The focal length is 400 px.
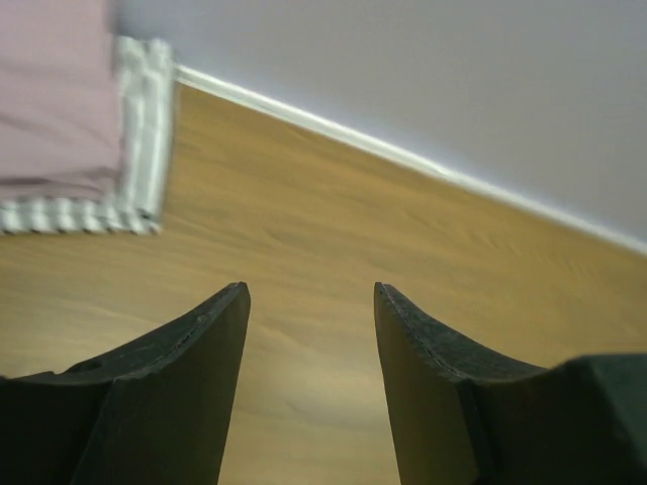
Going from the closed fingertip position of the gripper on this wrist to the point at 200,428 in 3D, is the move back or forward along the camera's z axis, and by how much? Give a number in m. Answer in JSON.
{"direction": "back", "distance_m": 0.058}

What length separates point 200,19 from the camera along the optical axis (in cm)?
38.8

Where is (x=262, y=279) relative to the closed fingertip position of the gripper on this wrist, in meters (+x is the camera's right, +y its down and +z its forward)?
(-0.059, 0.016, 0.255)

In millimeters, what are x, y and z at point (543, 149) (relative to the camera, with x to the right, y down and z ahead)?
(272, -124, 491)

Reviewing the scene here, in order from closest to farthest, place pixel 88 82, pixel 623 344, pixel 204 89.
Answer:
pixel 88 82 → pixel 204 89 → pixel 623 344

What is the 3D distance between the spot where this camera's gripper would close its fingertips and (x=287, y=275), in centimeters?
26.8

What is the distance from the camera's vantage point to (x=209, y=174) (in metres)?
0.41

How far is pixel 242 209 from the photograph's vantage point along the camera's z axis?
417 mm

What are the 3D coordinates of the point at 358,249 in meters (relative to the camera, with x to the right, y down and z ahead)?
(0.037, 0.001, 0.452)

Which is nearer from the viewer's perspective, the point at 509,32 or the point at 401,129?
the point at 509,32

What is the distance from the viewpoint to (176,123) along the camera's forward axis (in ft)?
1.37

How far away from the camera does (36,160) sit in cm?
33.8

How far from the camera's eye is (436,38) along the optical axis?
36.5 cm

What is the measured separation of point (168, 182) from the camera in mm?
397

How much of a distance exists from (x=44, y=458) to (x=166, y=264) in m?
0.35

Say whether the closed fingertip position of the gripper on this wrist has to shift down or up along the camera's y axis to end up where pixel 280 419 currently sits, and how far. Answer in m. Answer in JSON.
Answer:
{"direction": "down", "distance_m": 0.146}

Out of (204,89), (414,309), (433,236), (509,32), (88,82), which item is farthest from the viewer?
(433,236)

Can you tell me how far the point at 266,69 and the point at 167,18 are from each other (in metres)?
0.11

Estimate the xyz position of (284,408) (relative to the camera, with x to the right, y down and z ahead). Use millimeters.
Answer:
(-40, 154, 378)

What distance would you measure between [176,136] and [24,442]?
1.358 feet

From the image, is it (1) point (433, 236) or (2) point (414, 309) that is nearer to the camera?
(2) point (414, 309)

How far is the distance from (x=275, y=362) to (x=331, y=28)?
1.067 ft

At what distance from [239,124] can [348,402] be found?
1.055ft

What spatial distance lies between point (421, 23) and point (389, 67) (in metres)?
0.06

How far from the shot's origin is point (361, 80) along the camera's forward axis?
43.2 centimetres

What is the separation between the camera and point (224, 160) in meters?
0.42

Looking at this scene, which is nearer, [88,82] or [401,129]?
[88,82]
